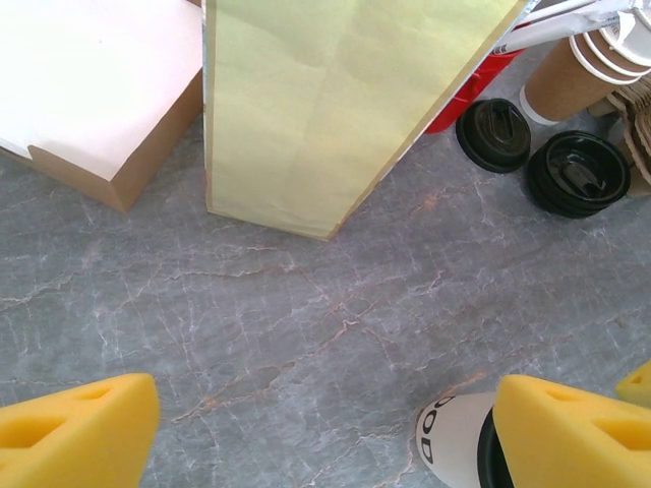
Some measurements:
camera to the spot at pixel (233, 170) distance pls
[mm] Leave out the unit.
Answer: 264
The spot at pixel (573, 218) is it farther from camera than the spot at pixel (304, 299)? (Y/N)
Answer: Y
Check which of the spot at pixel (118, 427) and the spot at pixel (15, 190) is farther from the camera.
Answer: spot at pixel (15, 190)
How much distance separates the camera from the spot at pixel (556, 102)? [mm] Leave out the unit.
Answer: 436
